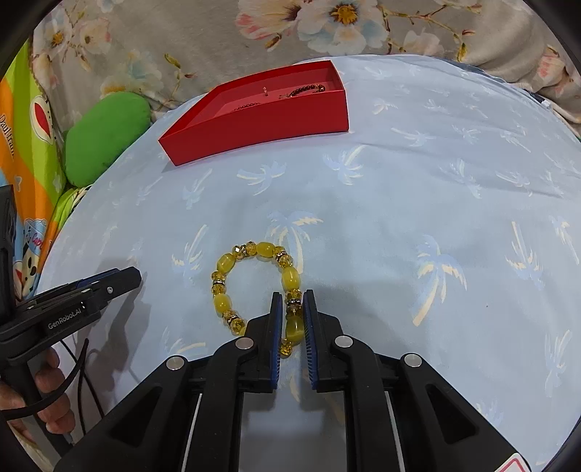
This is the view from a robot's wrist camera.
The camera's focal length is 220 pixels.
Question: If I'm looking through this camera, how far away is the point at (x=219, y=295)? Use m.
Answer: around 0.139 metres

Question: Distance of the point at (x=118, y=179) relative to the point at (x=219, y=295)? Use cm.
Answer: around 40.1 centimetres

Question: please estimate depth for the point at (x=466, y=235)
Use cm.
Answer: around 12.0 centimetres

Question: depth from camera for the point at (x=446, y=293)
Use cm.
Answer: around 10.6 centimetres

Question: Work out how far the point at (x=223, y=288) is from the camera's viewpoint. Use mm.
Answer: around 144 millimetres

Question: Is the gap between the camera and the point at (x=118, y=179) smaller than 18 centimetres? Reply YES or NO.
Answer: NO

